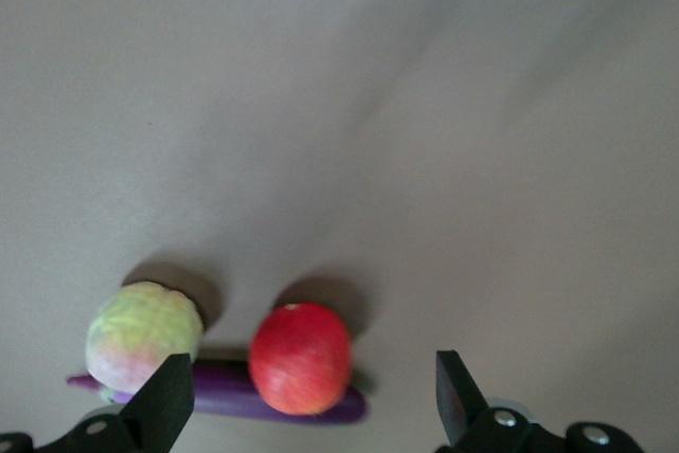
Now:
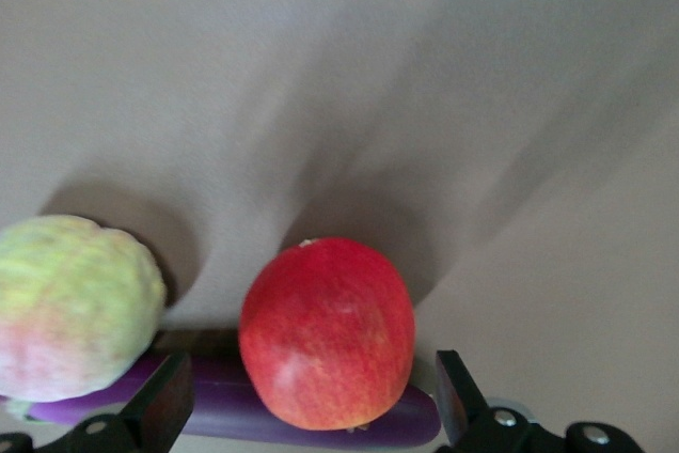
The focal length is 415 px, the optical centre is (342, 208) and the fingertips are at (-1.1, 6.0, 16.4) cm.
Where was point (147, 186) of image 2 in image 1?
[195, 266]
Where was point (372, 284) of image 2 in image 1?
[327, 337]
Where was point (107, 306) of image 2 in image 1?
[177, 342]
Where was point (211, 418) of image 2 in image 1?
[228, 405]
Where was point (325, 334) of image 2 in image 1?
[298, 364]
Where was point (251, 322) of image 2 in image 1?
[257, 354]
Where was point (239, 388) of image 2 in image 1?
[246, 387]
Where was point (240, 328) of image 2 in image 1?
[249, 354]
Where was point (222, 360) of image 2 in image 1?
[234, 368]
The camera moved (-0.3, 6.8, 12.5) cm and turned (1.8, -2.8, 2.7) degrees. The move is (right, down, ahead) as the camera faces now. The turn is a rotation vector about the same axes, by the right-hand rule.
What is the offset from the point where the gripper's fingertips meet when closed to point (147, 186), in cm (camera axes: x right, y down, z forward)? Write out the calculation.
Same point in image 1: (195, 266)
Lens distortion: small
With the camera's turn undone = (195, 266) rotated by (-1.8, 2.8, -2.7) degrees = (220, 285)
Parallax in y = 285 − 186 = 99 px
Pixels from centre = 285 − 208 = 77 px
Depth = (focal length × move down − pixels from centre × move ahead) / parallax = (415 × 6.8 − 77 × 12.5) / 99 = (2822 − 962.5) / 99 = 1859.5 / 99 = 18.8 cm
Right of the camera = (x − centre x) × depth / focal length = (147 − 342) × 18.8 / 415 = -8.8 cm
Down from the camera = (y − centre y) × depth / focal length = (186 − 208) × 18.8 / 415 = -1.0 cm
From the fingertips = (right, down, depth) − fingertips = (-8.8, -1.0, 18.8) − (-1.1, 6.0, 16.4) = (-7.7, -7.0, 2.4) cm
Would closing now pinch that exact spot? no
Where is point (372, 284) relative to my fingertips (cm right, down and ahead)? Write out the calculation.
Same point in image 1: (327, 337)
Lens distortion: small
With the camera's turn undone = (327, 337) rotated by (-1.8, 2.8, -2.7) degrees = (354, 352)
Parallax in y = 352 − 284 = 68 px
Pixels from centre = 352 − 208 = 144 px
Depth = (focal length × move down − pixels from centre × move ahead) / parallax = (415 × 6.8 − 144 × 12.5) / 68 = (2822 − 1800) / 68 = 1022 / 68 = 15.0 cm
Right of the camera = (x − centre x) × depth / focal length = (372 − 342) × 15.0 / 415 = 1.1 cm
Down from the camera = (y − centre y) × depth / focal length = (284 − 208) × 15.0 / 415 = 2.7 cm
From the fingertips = (right, down, depth) − fingertips = (1.1, 2.7, 15.0) − (-1.1, 6.0, 16.4) = (2.2, -3.3, -1.4) cm
Would closing now pinch that exact spot? no
